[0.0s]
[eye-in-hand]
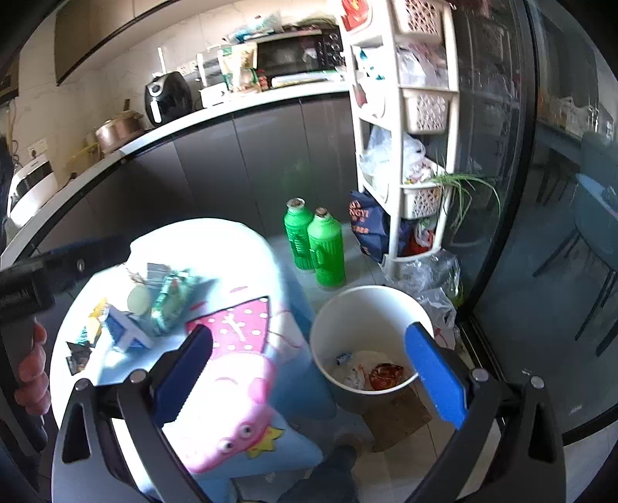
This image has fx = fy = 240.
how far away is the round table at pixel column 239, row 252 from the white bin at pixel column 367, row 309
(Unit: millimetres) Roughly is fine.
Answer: 261
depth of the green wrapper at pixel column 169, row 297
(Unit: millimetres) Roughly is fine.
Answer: 287
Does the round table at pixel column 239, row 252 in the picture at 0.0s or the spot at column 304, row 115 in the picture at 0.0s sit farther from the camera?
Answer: spot at column 304, row 115 in the picture at 0.0s
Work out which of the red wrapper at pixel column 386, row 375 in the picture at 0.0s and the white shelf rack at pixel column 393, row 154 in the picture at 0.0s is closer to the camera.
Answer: red wrapper
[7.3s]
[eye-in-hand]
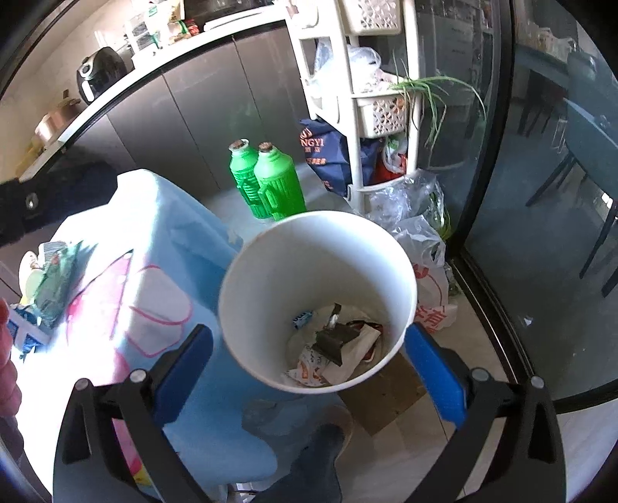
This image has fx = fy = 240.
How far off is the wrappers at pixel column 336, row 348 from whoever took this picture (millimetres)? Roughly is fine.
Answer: 354
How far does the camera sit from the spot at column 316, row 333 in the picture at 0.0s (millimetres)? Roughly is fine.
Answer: 376
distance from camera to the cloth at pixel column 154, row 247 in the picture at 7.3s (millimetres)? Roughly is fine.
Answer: 171
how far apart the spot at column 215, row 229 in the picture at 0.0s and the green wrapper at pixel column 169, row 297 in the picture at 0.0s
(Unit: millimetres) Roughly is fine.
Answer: 215
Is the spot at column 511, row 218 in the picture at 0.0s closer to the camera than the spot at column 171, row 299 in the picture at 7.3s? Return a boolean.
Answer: false
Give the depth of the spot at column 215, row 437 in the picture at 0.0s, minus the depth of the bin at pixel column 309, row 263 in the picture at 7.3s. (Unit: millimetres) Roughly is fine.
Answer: -160
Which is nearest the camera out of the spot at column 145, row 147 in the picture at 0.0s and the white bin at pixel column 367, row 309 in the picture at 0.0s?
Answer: white bin at pixel column 367, row 309 in the picture at 0.0s
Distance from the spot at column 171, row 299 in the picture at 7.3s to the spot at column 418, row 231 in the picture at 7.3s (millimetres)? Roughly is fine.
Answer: 485
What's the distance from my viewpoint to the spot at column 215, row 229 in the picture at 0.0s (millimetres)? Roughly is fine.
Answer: 468
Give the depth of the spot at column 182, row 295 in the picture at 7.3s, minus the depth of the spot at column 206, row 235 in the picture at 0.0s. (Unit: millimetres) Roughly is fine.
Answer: -274
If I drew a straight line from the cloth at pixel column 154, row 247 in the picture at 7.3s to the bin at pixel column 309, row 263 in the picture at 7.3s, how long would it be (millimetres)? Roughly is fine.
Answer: 211
